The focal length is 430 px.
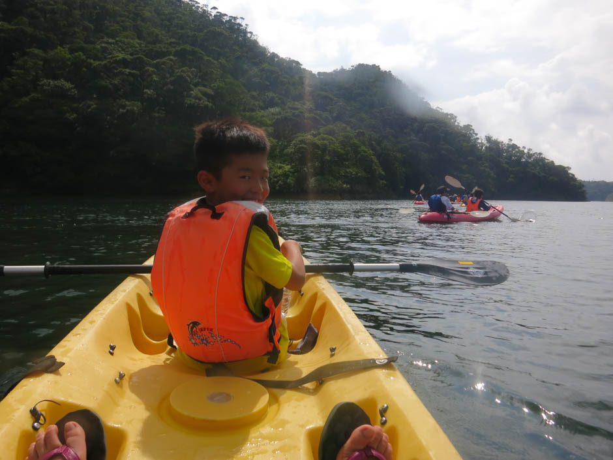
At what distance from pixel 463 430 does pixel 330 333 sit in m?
0.83

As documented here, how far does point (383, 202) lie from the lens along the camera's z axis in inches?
1292

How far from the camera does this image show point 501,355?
3.20m

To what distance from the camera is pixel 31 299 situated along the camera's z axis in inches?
169

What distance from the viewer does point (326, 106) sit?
60688 mm

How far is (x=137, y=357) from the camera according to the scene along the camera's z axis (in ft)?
7.07

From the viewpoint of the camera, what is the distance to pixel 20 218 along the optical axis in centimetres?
1198

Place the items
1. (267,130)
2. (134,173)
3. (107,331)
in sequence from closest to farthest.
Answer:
1. (107,331)
2. (134,173)
3. (267,130)

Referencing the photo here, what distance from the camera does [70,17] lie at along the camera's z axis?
1390 inches

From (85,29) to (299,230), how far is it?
36.0m

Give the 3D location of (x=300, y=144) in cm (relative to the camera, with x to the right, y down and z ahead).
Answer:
(-47, -718, 3656)

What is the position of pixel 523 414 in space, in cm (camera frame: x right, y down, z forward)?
(119, 101, 239)

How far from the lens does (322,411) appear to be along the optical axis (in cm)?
160

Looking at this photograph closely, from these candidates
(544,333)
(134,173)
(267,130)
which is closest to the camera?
(544,333)

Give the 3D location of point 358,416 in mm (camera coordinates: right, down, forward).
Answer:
(157, 566, 1320)

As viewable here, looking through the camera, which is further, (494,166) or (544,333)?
(494,166)

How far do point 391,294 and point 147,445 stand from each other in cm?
374

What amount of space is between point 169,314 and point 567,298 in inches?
181

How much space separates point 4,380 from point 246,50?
58169 millimetres

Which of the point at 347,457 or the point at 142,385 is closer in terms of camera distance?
the point at 347,457

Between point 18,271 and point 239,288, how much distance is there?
2.05 meters

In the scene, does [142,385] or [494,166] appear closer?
[142,385]

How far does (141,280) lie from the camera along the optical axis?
9.71 feet
